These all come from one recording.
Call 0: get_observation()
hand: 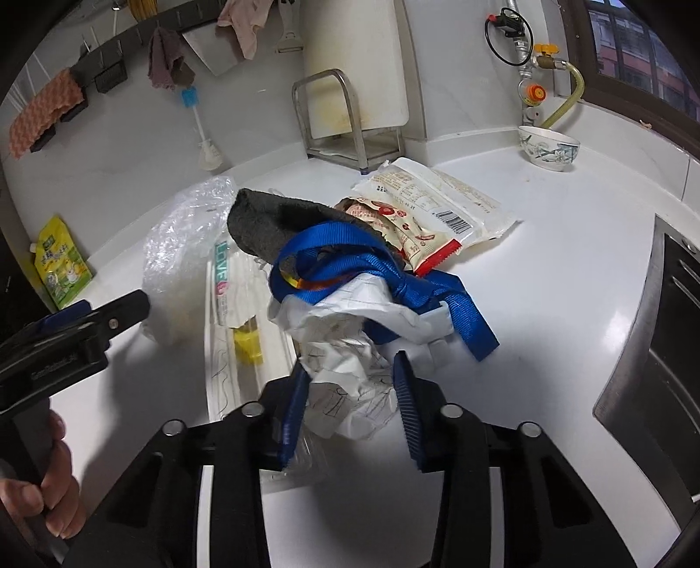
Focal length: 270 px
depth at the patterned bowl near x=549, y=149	283 millimeters
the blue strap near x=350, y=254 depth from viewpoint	113 millimeters
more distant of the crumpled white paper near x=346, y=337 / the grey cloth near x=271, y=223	the grey cloth
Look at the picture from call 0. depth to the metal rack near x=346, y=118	331 millimeters
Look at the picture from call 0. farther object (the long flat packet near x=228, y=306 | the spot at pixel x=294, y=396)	the long flat packet near x=228, y=306
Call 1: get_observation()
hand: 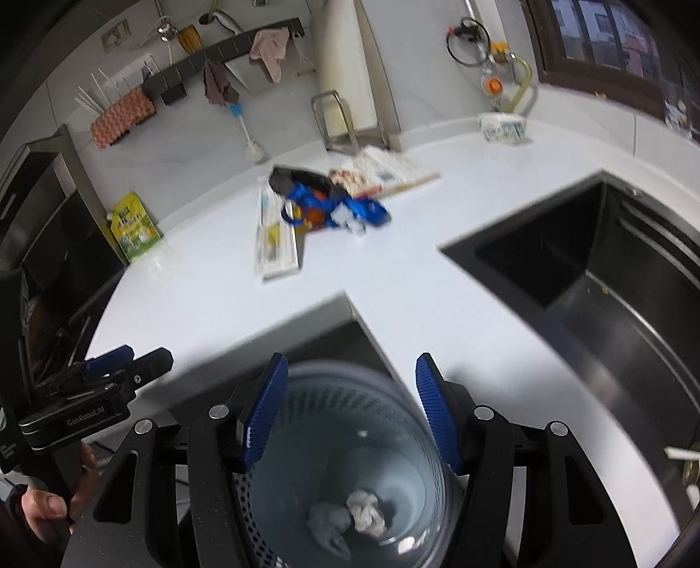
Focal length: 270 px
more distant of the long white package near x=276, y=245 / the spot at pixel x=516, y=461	the long white package near x=276, y=245
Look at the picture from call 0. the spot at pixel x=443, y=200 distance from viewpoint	209 millimeters
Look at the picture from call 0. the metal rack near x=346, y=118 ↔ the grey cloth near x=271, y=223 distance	292 millimeters
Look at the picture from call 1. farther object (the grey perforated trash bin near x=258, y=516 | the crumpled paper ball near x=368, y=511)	the crumpled paper ball
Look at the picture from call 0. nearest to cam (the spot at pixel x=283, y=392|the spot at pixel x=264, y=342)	the spot at pixel x=283, y=392
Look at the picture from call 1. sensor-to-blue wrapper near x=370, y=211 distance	285 millimeters
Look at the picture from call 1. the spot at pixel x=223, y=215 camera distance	528 millimeters
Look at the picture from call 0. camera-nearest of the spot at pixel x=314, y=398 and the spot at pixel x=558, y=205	the spot at pixel x=314, y=398
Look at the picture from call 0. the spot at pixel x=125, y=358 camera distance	184 millimeters
